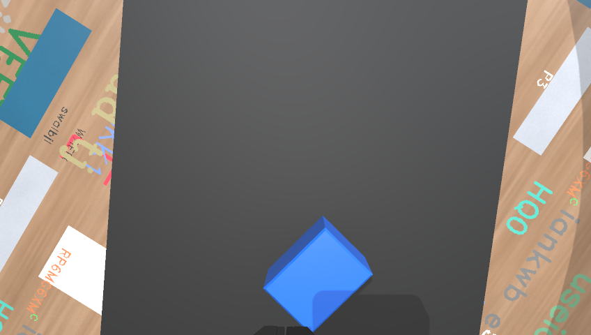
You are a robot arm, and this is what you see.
Q: Would you say the spot at column 179, row 313 sits under 40 cm away from the camera? Answer in JSON.
A: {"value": true}
Q: Can you tell how far the block at column 316, row 275 is from the camera? In cm, please. Answer in JSON.
A: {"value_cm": 21.5}
Q: Estimate how far the block at column 316, row 275 lies from the spot at column 550, row 306 in the physical scene. In cm, please. Answer in JSON.
A: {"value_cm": 13.8}
Q: Depth of the spot at column 6, row 5 from the viewer? In cm, please. Answer in JSON.
A: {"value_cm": 24.0}
